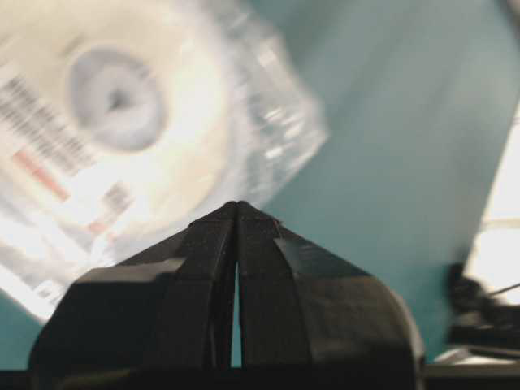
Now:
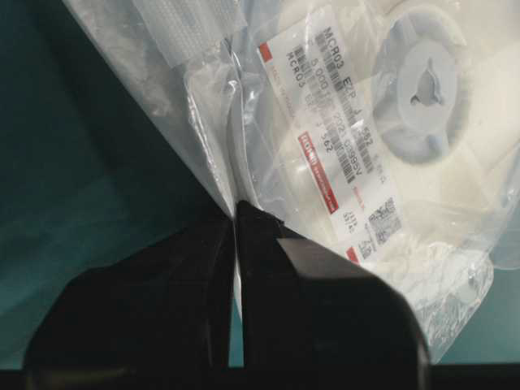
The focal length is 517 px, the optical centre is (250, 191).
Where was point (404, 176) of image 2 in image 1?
[121, 163]
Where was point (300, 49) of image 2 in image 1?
out of view
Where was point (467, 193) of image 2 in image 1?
[193, 163]
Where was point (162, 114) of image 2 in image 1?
out of view
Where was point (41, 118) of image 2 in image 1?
out of view
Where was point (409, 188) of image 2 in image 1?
[130, 171]
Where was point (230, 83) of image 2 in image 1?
out of view
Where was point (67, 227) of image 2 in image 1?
out of view
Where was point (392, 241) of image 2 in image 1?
[127, 211]
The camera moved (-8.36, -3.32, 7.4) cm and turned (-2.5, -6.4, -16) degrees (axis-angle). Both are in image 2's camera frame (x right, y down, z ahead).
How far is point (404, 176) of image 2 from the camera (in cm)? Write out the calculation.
Same point in image 1: (121, 163)
Lens distortion: small
Corrected for the turn = (121, 163) rotated by (2.5, 6.4, 16) degrees = (195, 115)
Parallax in x = 195 − 404 = -209 px
Pixels from centre = 195 − 250 = -55 px
Depth = (focal length × move right − pixels from centre × move ahead) / parallax = (517 × (-8.36) − (-55) × 7.4) / (-209) = (-4322.12 − (-407)) / (-209) = -3915.12 / (-209) = 18.7 cm
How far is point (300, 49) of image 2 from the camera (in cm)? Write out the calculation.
Same point in image 1: out of view, so can't triangulate
Depth by eye ≈ 16.4 cm
